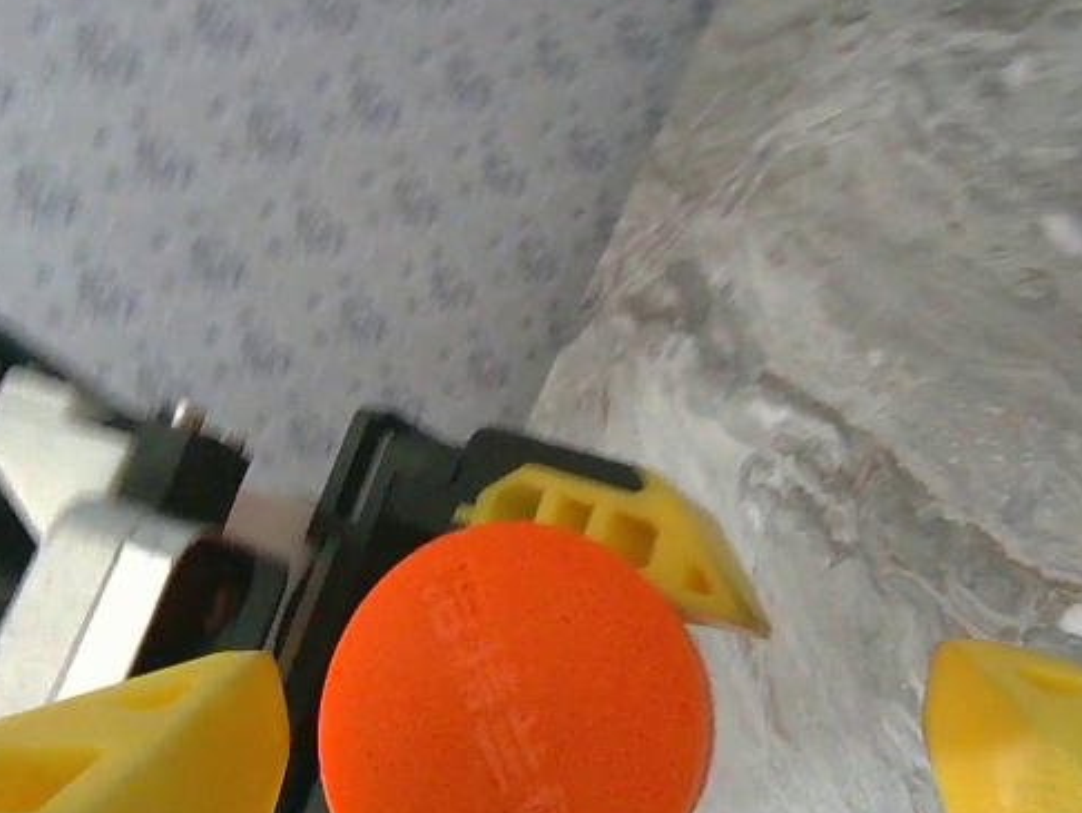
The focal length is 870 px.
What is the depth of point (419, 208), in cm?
77.8
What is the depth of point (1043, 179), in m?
0.430
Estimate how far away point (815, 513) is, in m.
0.476
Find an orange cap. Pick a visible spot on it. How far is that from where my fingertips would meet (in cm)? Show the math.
Where the fingertips would meet: pixel (605, 686), depth: about 9.3 cm
Orange cap: pixel (515, 707), depth: about 10.7 cm
Forward = object depth - fingertip depth = 10.7 - 9.3 = 1.4 cm
Right of the fingertips: about -1.1 cm
Down from the fingertips: about 0.8 cm
Total distance = sqrt(forward^2 + right^2 + down^2) = sqrt(1.4^2 + (-1.1)^2 + 0.8^2) = 2.0 cm
